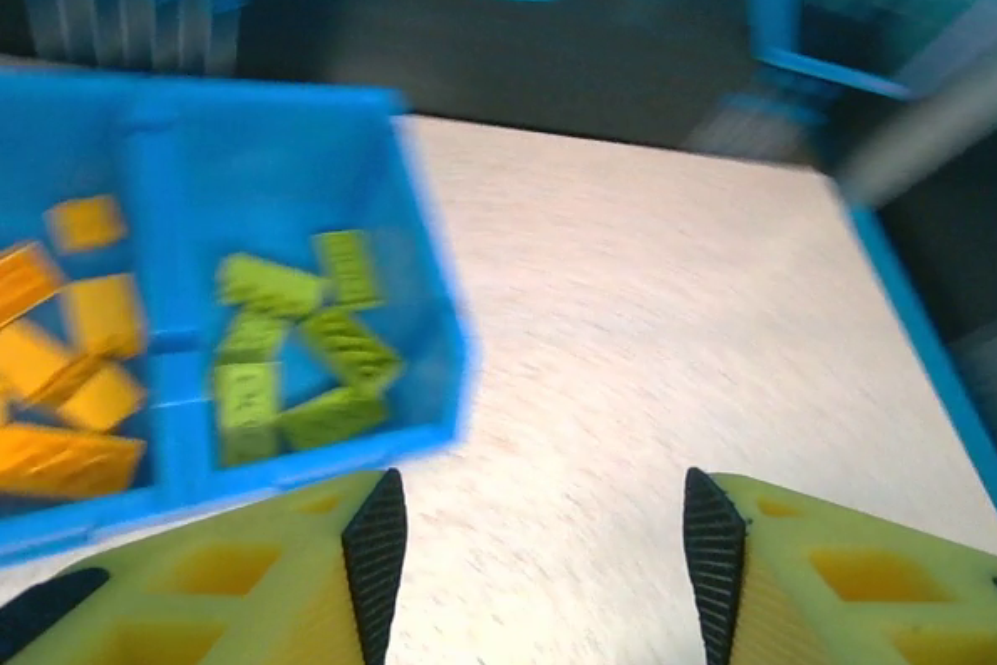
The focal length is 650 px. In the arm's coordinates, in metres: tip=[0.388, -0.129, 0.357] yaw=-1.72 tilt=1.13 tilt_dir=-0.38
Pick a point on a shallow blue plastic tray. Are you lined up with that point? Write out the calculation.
Shallow blue plastic tray: at (287, 166)
Spot straight below the gripper: (267, 651)
Offset right in the image ≈ -0.062 m, ignoring height (the point only appears right of the landing spot because of the viewpoint)
Offset up in the image ≈ 0.297 m
Image right, in the arm's axes = (cos(yaw), sin(yaw)) = (cos(-1.72), sin(-1.72)) = (-0.149, -0.989)
Image up, in the arm's axes = (-sin(yaw), cos(yaw)) = (0.989, -0.149)
Move = offset right × image right + offset up × image up = -0.062 × (-0.149, -0.989) + 0.297 × (0.989, -0.149) = (0.303, 0.017) m
New position = tip + move = (0.388, -0.129) + (0.303, 0.017) = (0.691, -0.112) m
Distance to move = √(0.303² + 0.017²) = 0.303 m
Lined up (within 0.02 m)? 0.303 ≥ 0.02, so no
